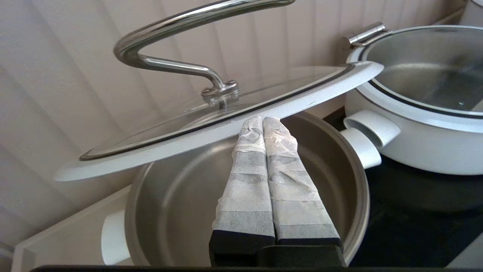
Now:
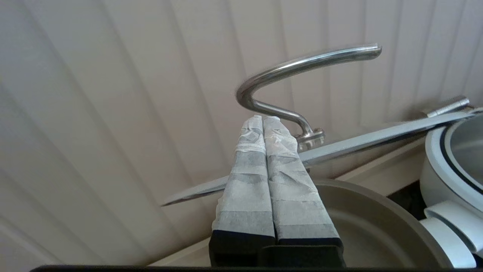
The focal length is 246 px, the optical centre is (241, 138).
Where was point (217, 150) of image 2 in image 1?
[132, 79]
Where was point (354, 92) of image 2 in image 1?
[278, 15]
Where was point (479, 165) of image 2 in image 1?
[395, 86]
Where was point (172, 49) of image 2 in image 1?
out of view
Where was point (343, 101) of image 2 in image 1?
[268, 25]
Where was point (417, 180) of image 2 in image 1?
[345, 108]
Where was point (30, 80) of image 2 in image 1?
out of view
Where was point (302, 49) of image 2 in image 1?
out of view
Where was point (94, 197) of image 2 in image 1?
out of view
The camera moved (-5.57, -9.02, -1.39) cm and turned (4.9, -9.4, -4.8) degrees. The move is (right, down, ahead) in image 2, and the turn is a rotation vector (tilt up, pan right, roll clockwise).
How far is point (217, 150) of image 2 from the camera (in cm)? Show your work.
Match in image 1: (132, 79)
Lens distortion: small
Without the rotation = (132, 79) rotated by (-4.9, 9.4, 4.8) degrees = (183, 97)
Parallax in y = 97 - 150 = -53 px
Pixels from centre = 97 - 138 = -41 px
Depth = (focal length · move down - pixels from centre · move ahead) / parallax = (246 · (-9.02) - (-41) · (-1.39)) / (-53) = (-2218.92 - 56.99) / (-53) = -2275.91 / (-53) = 42.9 cm
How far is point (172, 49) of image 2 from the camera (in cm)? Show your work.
Match in image 1: out of view, so can't triangulate
Estimated depth ≈ 30.9 cm
